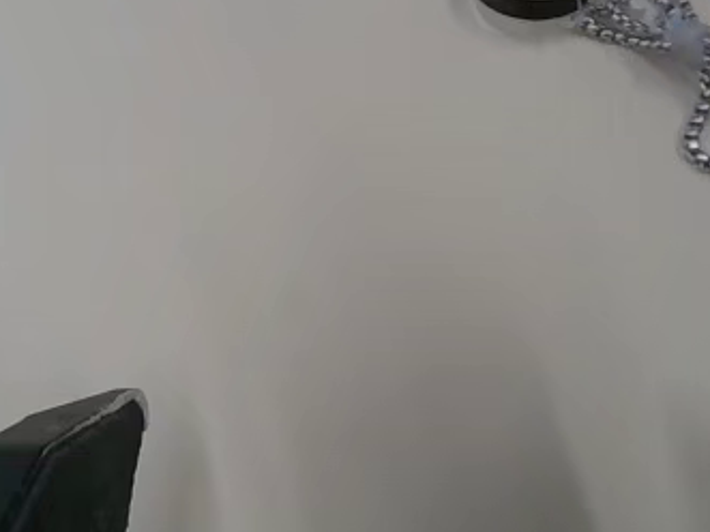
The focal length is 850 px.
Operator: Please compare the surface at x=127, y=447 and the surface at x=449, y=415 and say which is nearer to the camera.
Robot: surface at x=127, y=447
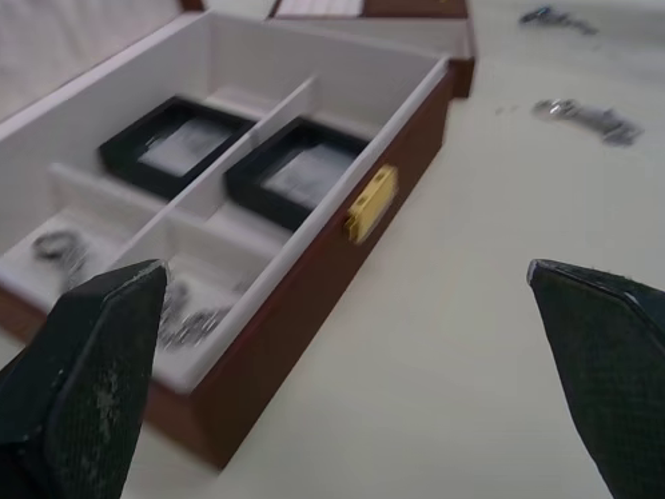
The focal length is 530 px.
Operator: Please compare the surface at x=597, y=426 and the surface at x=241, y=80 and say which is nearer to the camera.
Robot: surface at x=597, y=426
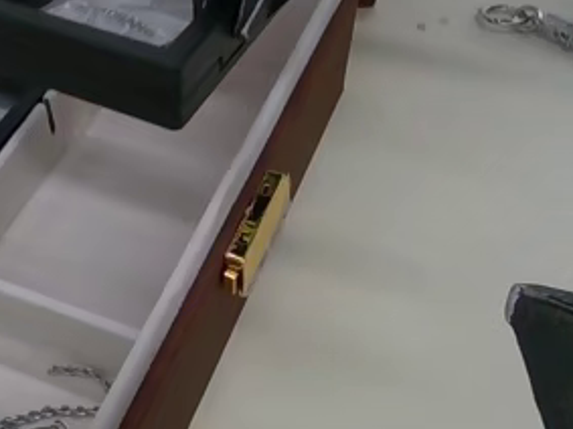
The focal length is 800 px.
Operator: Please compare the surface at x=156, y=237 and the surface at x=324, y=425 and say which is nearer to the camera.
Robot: surface at x=324, y=425
